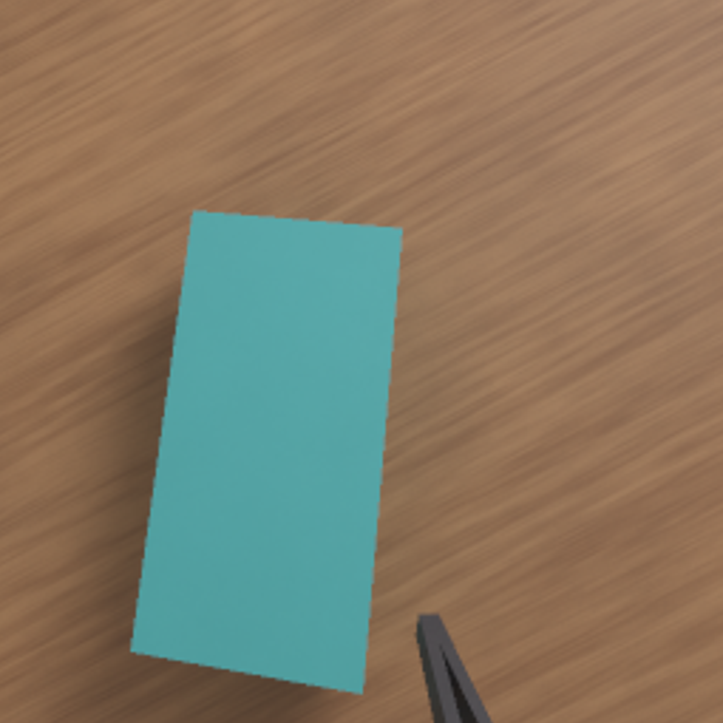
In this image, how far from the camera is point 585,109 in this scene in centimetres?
30.9

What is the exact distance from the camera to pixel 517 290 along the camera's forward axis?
0.302m

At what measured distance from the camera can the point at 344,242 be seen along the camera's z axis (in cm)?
25.5

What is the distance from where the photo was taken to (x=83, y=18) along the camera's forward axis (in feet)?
1.024

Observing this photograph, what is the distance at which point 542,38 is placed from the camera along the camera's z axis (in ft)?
1.022

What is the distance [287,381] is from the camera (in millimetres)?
251
